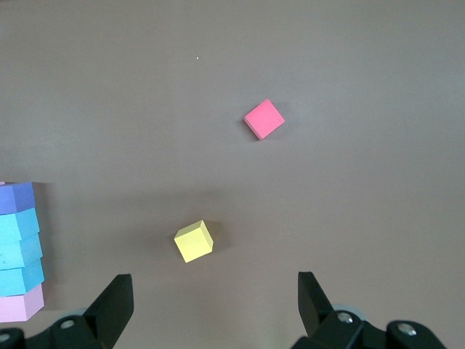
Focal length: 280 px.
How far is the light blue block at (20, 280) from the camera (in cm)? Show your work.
Real size ≈ 5.6 cm
Edge pixels: (17, 268), (24, 293)
Size in the image = sqrt((24 - 17)^2 + (293 - 268)^2) = 26 px
Depth = focal length * real size / size in the image = 280 * 5.6 / 26 = 60.3 cm
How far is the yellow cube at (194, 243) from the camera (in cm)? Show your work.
Real size ≈ 6.9 cm
Edge pixels: (187, 227), (200, 256)
Size in the image = sqrt((200 - 187)^2 + (256 - 227)^2) = 32 px
Depth = focal length * real size / size in the image = 280 * 6.9 / 32 = 60.4 cm
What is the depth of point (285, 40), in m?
0.608
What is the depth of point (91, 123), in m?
0.630
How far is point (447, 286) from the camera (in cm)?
66.6
